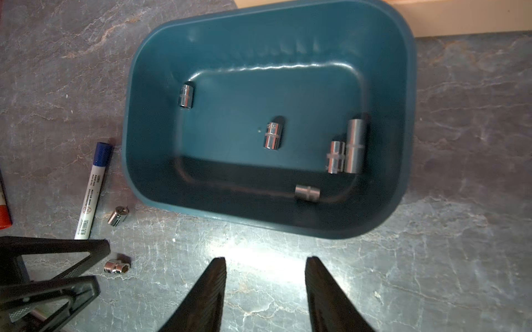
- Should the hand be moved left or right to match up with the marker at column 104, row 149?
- left
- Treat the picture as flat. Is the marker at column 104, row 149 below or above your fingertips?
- above
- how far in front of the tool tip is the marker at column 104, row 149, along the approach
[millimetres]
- 186 millimetres
